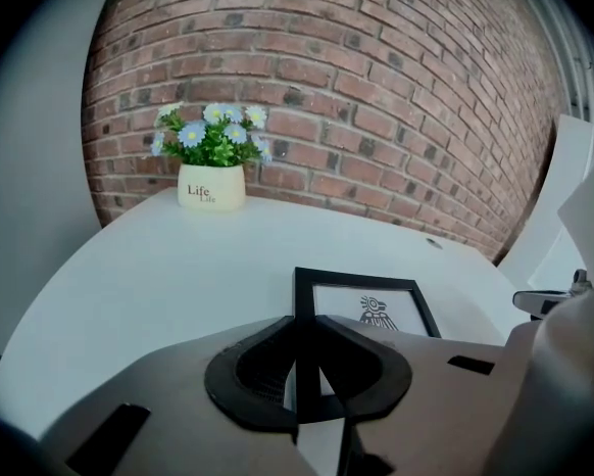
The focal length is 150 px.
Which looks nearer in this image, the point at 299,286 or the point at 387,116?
the point at 299,286

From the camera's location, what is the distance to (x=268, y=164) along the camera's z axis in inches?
13.16

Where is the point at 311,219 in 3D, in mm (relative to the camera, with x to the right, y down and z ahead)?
(30, -38, 310)

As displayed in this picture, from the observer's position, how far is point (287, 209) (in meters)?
0.32

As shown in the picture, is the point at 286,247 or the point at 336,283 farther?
the point at 286,247

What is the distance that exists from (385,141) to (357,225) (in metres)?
0.22

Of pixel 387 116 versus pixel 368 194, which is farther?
pixel 368 194

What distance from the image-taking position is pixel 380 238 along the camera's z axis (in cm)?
31.0

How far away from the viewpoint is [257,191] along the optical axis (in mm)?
368

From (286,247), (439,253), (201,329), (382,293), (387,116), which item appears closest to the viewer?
(201,329)

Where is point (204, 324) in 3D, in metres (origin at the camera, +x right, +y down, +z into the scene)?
(-0.075, 0.070, 0.106)

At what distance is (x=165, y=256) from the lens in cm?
14.9

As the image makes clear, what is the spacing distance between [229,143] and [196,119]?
0.20m

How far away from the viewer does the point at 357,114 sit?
0.905 feet

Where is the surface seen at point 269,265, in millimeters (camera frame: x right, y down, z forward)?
(-32, 32, 180)

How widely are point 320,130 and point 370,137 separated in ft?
0.39

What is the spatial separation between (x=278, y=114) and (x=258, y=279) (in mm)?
324

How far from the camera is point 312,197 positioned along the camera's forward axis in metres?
0.39

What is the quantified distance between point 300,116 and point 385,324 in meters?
0.38

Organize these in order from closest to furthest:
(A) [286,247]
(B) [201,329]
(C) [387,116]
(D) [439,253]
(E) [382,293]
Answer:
(B) [201,329] → (E) [382,293] → (A) [286,247] → (C) [387,116] → (D) [439,253]

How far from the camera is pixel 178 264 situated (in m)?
0.15

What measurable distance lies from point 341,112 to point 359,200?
0.22 metres

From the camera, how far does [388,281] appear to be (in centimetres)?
14.3
